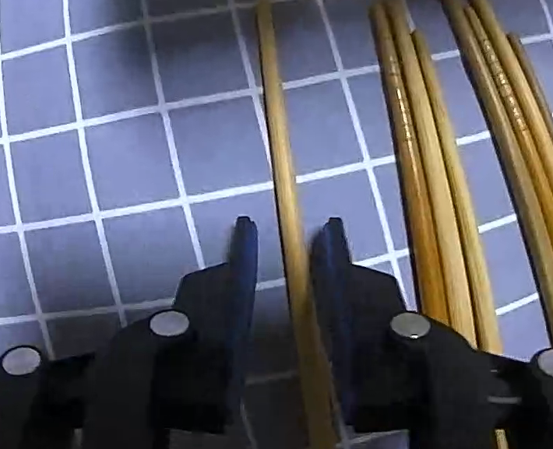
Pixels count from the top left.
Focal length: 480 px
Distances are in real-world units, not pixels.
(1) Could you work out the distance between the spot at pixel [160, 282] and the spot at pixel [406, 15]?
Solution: 11.1 centimeters
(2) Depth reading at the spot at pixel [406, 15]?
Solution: 13.7 centimeters
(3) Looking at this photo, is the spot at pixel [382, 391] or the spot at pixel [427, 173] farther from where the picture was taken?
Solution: The spot at pixel [427, 173]
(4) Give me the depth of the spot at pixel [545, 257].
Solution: 13.8 centimeters
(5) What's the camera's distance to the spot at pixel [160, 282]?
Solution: 13.6 centimeters
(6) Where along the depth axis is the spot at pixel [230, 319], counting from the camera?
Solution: 9.1 centimeters
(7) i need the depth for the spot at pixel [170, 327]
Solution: 8.5 centimeters
